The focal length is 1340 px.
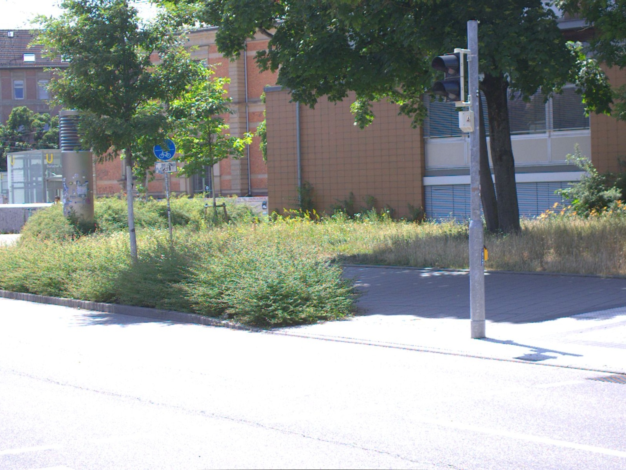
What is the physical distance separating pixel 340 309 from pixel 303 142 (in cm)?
2743

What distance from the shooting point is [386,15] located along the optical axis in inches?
953

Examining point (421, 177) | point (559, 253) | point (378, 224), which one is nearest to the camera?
point (559, 253)

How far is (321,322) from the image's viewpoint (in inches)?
690

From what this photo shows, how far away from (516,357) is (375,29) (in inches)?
469

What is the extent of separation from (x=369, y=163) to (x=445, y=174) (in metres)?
2.79

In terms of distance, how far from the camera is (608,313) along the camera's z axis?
1668 cm

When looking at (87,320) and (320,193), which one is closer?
(87,320)

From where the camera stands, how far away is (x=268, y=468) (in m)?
8.10

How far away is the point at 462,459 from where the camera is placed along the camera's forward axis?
842 cm

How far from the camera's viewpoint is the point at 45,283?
2383 centimetres

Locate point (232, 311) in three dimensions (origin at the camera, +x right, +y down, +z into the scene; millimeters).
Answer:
(-1092, 1033, 18241)

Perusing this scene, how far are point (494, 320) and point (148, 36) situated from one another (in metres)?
9.23

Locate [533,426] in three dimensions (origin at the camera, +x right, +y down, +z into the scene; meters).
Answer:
(1.57, 1.35, 9.55)

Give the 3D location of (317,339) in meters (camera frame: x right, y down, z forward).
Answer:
(0.06, 1.24, 15.98)

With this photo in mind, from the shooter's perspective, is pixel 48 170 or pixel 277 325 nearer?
pixel 277 325

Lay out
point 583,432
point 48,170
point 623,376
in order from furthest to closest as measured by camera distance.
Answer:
point 48,170 → point 623,376 → point 583,432

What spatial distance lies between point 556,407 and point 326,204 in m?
33.8

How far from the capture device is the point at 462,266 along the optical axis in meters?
24.5

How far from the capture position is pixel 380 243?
29408 mm

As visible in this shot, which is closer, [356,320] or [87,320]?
[356,320]

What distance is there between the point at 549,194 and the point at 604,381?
27579mm

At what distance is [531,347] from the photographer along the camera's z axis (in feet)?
46.7
